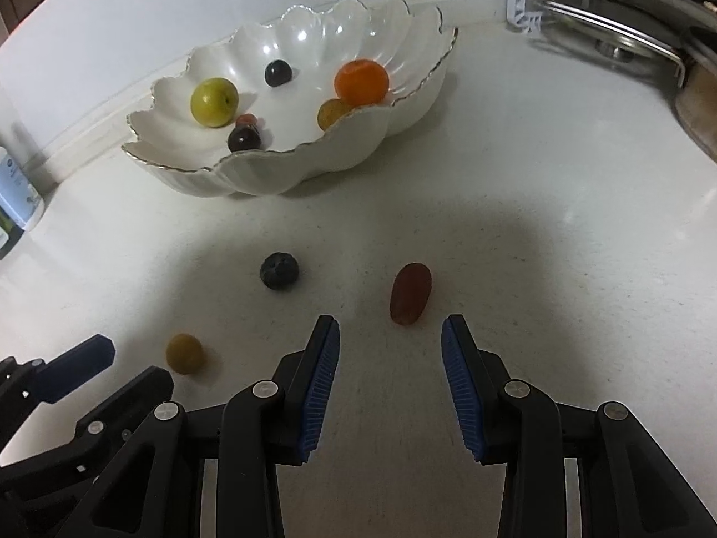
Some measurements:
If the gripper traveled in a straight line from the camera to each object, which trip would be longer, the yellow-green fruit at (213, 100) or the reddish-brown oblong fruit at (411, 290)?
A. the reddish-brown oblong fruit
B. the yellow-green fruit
B
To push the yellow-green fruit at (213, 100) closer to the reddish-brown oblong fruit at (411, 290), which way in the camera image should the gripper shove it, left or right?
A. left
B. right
B
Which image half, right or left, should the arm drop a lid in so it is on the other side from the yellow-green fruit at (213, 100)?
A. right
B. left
A
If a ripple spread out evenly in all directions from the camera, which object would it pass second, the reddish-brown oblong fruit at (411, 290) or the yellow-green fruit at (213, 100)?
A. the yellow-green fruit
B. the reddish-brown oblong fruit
A
